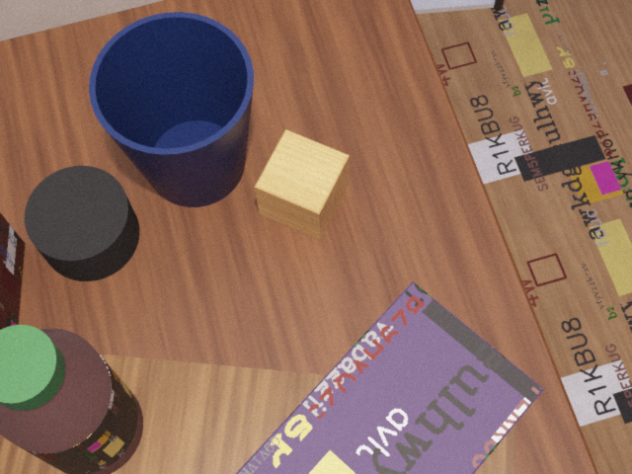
**The block at (302,184) — depth?
a. 47.5 cm b. 74.4 cm c. 30.3 cm d. 19.3 cm**
a.

**farther from camera: the cup at (177,104) than the bottle at (65,402)?
a. No b. Yes**
b.

**How far away from the viewer does the cylinder at (82,223) sit?
a. 47.5 cm b. 193.2 cm c. 95.8 cm d. 23.6 cm**
a.

**Please report the distance between the lens and the spot at pixel (83,91).
a. 94.5 cm b. 54.0 cm c. 30.8 cm d. 165.6 cm**
b.

**Tell me the distance between the bottle at (65,402) and the spot at pixel (83,91).
a. 92.4 cm b. 22.7 cm c. 11.2 cm d. 45.8 cm**
b.

**How far does the camera sit from the spot at pixel (148,160)?
a. 189.8 cm b. 44.1 cm c. 71.8 cm d. 116.7 cm**
b.

